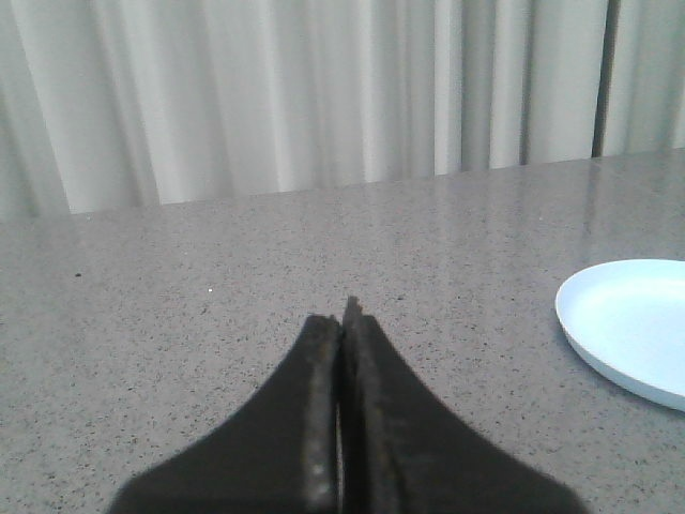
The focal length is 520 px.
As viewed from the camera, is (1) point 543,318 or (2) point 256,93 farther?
(2) point 256,93

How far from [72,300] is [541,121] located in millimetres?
682

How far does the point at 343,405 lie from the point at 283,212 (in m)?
0.607

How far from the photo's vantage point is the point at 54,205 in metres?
0.765

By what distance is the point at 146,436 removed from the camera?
34.8cm

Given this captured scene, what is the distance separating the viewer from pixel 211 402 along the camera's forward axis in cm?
37.2

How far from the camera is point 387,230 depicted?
622 millimetres

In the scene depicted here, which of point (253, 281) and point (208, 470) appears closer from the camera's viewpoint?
point (208, 470)

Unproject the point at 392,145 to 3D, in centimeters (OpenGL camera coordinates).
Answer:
(7.3, 13.1, -77.9)

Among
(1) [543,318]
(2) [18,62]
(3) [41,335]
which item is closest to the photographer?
(1) [543,318]

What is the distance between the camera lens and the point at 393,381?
0.088m

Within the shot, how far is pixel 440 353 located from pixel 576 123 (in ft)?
1.783

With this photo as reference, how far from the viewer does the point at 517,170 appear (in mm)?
782

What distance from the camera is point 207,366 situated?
41.0 cm

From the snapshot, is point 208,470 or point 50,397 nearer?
point 208,470

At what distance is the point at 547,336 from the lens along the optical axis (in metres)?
0.410

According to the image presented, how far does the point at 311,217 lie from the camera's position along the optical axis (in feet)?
2.223

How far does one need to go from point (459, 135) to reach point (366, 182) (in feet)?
0.508

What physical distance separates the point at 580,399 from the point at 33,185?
0.753 m

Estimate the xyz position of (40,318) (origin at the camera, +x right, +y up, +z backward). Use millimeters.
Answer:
(-286, -80, -500)

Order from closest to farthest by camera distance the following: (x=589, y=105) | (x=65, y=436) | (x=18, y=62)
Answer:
(x=65, y=436) → (x=18, y=62) → (x=589, y=105)

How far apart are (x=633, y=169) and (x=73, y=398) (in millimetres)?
730

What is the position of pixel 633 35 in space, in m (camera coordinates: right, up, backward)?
(0.409, 0.279, -0.748)
